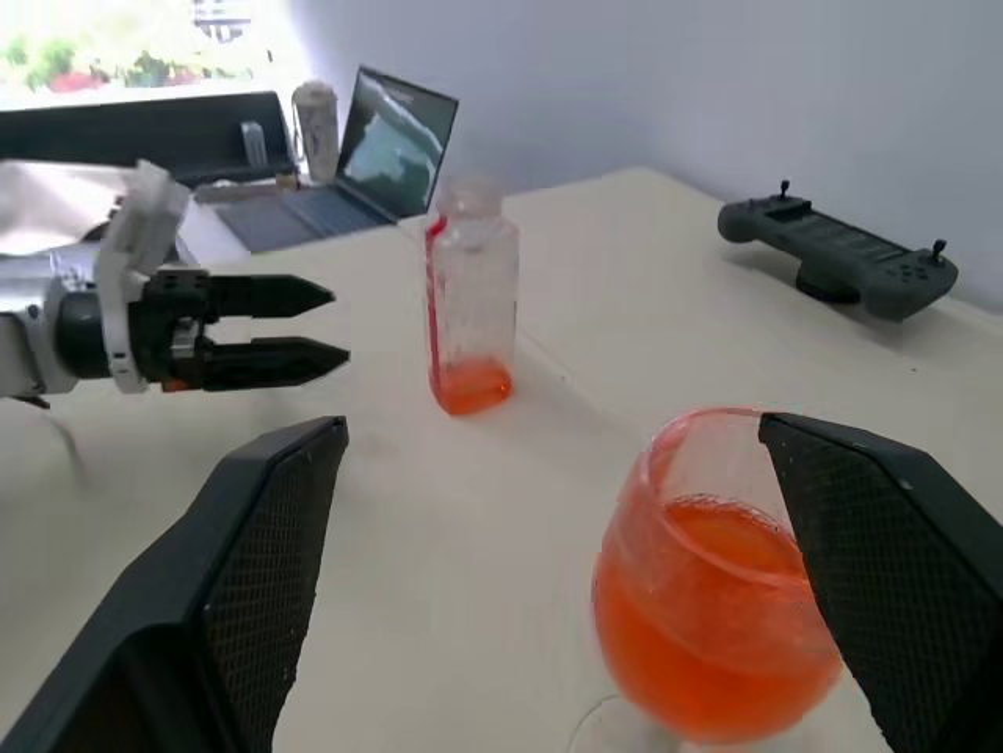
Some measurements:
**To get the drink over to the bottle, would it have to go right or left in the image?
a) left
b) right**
a

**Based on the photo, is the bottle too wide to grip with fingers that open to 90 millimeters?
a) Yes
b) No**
b

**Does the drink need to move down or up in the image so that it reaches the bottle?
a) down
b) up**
b

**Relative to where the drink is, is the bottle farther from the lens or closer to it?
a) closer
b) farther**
b

